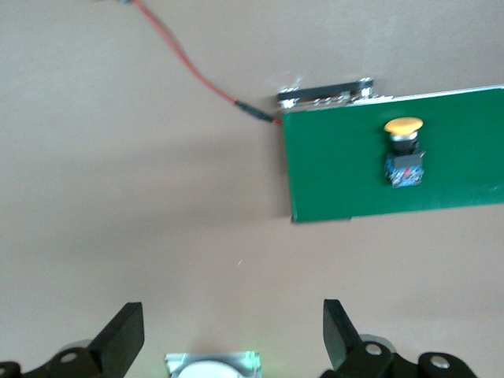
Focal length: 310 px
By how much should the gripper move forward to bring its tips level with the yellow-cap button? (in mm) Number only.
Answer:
211
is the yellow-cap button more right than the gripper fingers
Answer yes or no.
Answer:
yes
